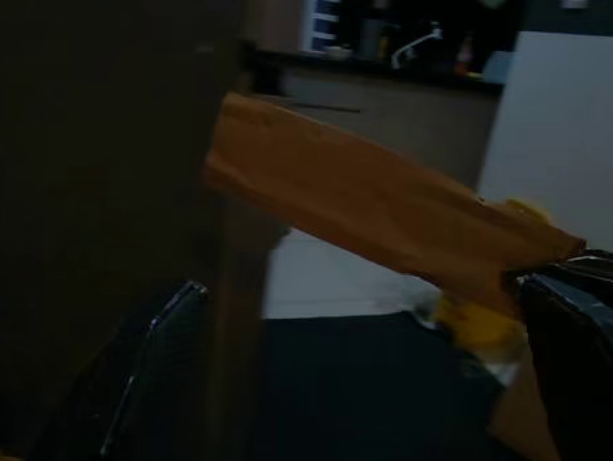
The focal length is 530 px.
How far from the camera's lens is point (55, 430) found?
71 mm

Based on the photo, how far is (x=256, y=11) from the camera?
0.55 meters

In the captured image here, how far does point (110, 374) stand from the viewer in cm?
7.6

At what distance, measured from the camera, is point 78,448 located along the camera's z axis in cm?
6.7

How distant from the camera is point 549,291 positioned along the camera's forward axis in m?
0.10
